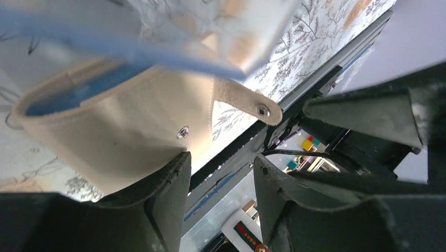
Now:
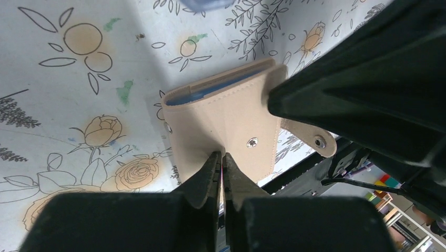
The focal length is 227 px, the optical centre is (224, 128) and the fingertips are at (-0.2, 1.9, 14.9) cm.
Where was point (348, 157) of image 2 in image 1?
[281, 126]
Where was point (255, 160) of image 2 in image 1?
[189, 146]
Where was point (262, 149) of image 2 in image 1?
[195, 135]
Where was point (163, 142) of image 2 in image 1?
[35, 157]
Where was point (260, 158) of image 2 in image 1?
[194, 143]
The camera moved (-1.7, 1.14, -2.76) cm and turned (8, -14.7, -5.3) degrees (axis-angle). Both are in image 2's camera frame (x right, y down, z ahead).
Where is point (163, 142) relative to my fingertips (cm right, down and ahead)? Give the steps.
In image 1: (35, 157)
Lens distortion: small
Corrected for the turn = (35, 157) rotated by (-8, 14.7, 5.3) degrees = (112, 170)
Shift in x = 112 − 163 = -51 px
Pixels from centre = 112 − 224 = -112 px
Depth = (focal length × move right − pixels from centre × move ahead) / shift = (227 × (-1.7) − (-112) × (-2.76)) / (-51) = (-385.9 − 309.12) / (-51) = -695.02 / (-51) = 13.6 cm
Right of the camera = (x − centre x) × depth / focal length = (163 − 224) × 13.6 / 227 = -3.7 cm
Down from the camera = (y − centre y) × depth / focal length = (142 − 128) × 13.6 / 227 = 0.8 cm
From the fingertips = (right, down, depth) − fingertips = (-3.7, 0.8, 13.6) − (-0.2, 1.9, 14.9) = (-3.5, -1.1, -1.3) cm
Between the fingers? maybe
